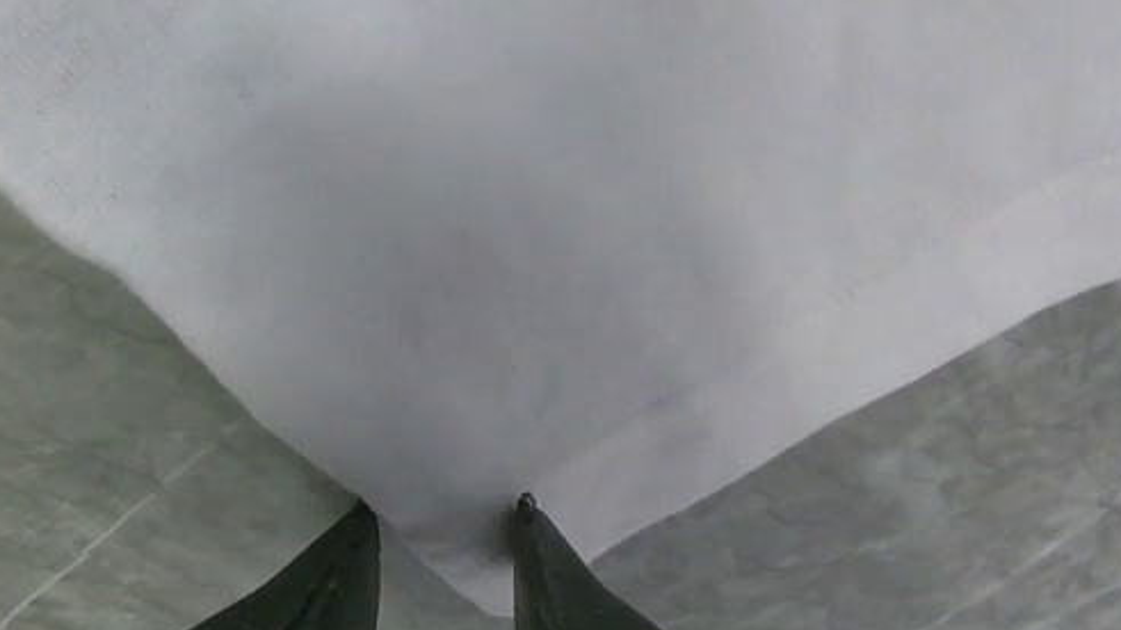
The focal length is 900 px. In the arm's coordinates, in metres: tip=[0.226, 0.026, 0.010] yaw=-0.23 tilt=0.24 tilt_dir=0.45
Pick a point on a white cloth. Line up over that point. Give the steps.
White cloth: pixel (565, 186)
Spot straight below the gripper: (440, 516)
Gap right in the image ≈ 0.018 m
Gap up in the image ≈ 0.059 m
Image right, in the arm's axes = (cos(yaw), sin(yaw)) = (cos(-0.23), sin(-0.23)) = (0.974, -0.228)
Image up, in the arm's axes = (-sin(yaw), cos(yaw)) = (0.228, 0.974)
Move = gap right · image right + gap up · image up = 0.018 · (0.974, -0.228) + 0.059 · (0.228, 0.974) = (0.031, 0.053) m
Target = tip + move = (0.226, 0.026) + (0.031, 0.053) = (0.257, 0.079) m
Length of the move = √(0.031² + 0.053²) = 0.061 m
Lined up to begin with (within 0.02 m)? 0.061 ≥ 0.02, so no
